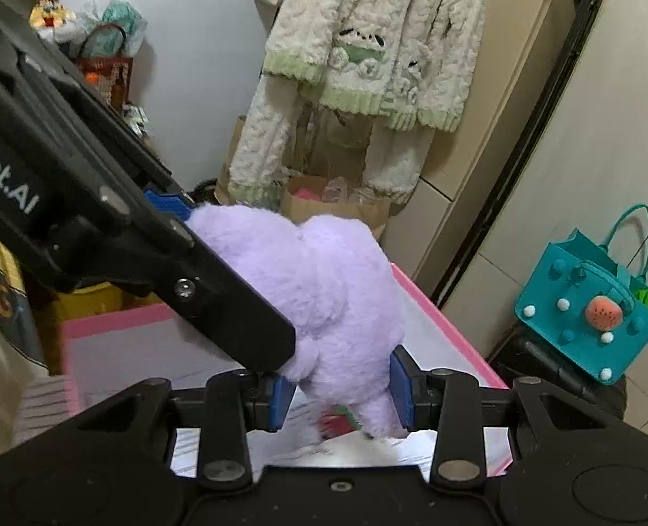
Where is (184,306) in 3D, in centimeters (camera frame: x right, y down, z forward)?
(-3.3, 1.0, 8.9)

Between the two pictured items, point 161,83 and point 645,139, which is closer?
point 645,139

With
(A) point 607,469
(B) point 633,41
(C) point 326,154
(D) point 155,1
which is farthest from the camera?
(C) point 326,154

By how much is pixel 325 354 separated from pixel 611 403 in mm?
859

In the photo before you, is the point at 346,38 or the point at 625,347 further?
the point at 346,38

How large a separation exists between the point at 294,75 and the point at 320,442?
0.70 meters

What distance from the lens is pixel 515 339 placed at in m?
0.78

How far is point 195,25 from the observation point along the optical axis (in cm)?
111.7

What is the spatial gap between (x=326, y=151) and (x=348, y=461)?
1296 millimetres

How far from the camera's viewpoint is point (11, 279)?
28.18 inches

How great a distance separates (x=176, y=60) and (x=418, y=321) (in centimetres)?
125.2

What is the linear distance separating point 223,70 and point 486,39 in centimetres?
90.2

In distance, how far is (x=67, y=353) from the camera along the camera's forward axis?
0.20 m

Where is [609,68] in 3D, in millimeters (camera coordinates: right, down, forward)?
(638, -445, 649)

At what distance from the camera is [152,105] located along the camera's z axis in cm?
122.8

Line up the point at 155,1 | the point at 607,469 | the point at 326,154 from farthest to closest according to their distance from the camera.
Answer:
1. the point at 326,154
2. the point at 155,1
3. the point at 607,469

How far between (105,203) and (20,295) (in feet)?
3.17

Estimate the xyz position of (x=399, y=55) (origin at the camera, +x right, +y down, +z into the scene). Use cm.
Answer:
(17.4, -49.0, 83.6)

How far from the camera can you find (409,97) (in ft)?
3.06

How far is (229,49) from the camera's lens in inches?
49.09

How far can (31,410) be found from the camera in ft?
0.81

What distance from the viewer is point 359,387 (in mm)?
142

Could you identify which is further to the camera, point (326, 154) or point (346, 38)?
point (326, 154)
